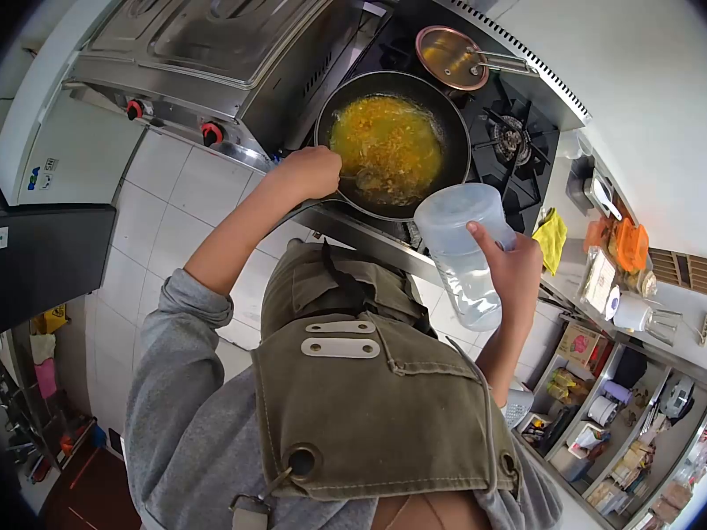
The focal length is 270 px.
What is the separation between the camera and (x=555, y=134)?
573 mm

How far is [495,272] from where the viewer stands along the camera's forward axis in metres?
0.278

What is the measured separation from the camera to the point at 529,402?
1253 millimetres

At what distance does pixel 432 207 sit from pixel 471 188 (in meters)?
0.064

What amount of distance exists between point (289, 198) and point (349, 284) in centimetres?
15.7

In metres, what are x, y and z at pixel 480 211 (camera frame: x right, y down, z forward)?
(0.156, -0.066, 0.303)

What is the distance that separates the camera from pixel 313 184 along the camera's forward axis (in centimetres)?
30.2

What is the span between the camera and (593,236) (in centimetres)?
86.3

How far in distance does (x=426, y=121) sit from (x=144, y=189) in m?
1.288

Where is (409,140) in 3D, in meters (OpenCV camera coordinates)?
(0.111, -0.251, 0.495)

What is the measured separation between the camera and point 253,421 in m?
0.158

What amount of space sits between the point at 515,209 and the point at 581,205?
479mm

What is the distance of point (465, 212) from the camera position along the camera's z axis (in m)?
0.307

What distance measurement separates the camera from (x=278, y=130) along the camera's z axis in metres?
0.488

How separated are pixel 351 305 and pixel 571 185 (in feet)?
3.073

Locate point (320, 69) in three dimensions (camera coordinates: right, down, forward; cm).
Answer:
(-7.5, -41.2, 46.2)

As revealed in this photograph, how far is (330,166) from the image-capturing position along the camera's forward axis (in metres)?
0.316

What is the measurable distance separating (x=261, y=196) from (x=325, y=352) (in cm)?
18.7
